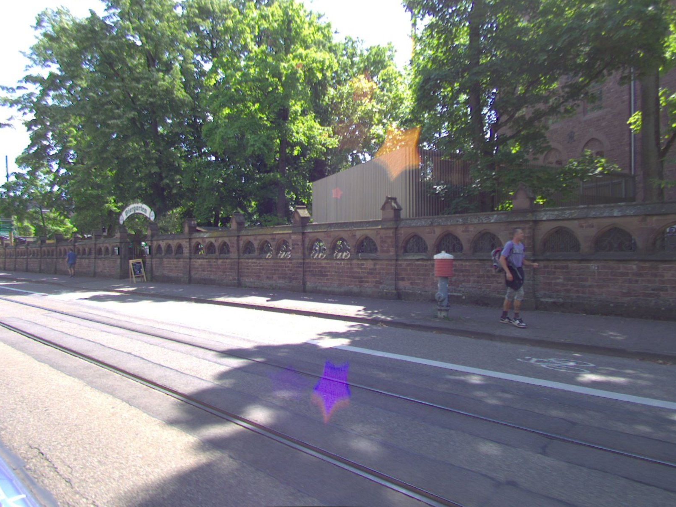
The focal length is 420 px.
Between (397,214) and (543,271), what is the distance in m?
4.01

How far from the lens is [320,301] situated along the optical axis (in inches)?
484

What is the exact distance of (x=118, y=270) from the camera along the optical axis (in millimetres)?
22701

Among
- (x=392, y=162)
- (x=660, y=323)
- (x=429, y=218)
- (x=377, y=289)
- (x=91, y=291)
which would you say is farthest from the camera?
(x=91, y=291)

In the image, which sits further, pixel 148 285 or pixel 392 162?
pixel 148 285

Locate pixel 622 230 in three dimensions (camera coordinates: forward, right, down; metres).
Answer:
(8.83, 5.75, -0.45)

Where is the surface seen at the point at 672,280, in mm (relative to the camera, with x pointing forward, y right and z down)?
(8202, 6233, 485)

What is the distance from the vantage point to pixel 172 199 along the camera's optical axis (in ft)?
88.3

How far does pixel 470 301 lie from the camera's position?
10520mm

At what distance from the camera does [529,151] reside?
38.8 ft

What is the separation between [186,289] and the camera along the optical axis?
653 inches

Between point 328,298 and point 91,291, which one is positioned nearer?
point 328,298

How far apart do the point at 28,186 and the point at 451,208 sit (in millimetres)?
38604

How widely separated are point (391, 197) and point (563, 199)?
495cm

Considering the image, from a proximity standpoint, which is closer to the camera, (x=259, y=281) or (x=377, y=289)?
(x=377, y=289)

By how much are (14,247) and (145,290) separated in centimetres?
2799

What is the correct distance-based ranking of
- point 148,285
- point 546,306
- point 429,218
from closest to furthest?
point 546,306 < point 429,218 < point 148,285

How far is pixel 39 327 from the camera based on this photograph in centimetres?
836

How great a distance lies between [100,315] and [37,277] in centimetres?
2420

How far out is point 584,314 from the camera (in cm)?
904

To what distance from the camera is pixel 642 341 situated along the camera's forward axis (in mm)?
6910

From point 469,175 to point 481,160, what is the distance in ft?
2.63

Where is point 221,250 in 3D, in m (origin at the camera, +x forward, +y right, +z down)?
(17.15, -4.80, -0.11)
